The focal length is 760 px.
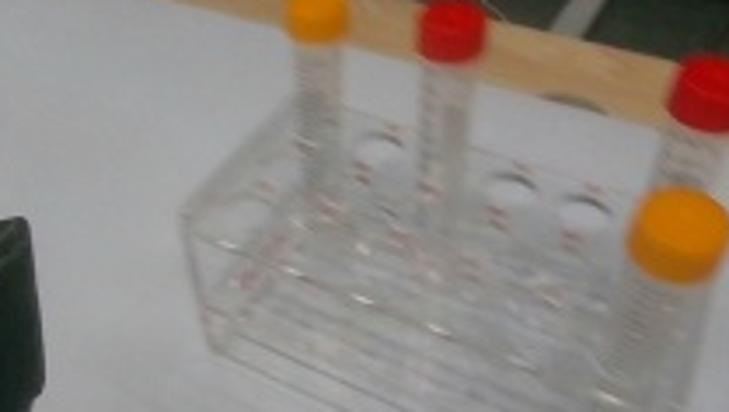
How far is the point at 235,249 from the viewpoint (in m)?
0.233

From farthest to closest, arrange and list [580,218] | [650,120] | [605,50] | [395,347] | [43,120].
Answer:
[605,50] → [650,120] → [43,120] → [395,347] → [580,218]

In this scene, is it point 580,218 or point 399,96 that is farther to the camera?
point 399,96

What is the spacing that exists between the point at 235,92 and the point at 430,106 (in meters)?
0.198

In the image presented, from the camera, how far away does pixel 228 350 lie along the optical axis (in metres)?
0.287

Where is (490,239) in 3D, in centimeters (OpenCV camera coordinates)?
(3.9, 1.0, 23.7)

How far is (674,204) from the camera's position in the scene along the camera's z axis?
0.171 metres

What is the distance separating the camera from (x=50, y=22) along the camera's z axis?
465mm

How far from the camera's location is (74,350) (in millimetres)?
288

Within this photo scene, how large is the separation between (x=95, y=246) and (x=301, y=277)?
14.4 cm

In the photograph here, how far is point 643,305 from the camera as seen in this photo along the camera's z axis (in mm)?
181

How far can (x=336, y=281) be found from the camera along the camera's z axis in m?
0.224

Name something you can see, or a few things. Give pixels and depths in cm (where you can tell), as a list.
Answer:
- orange-capped tube [678, 242]: 16.4 cm
- clear plastic rack [430, 295]

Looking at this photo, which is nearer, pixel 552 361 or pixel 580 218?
pixel 552 361

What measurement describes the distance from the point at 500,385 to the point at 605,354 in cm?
6.2

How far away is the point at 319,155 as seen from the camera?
266mm

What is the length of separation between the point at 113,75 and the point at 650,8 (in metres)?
1.519

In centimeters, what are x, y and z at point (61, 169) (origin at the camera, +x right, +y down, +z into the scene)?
(-14.9, -1.8, 36.5)
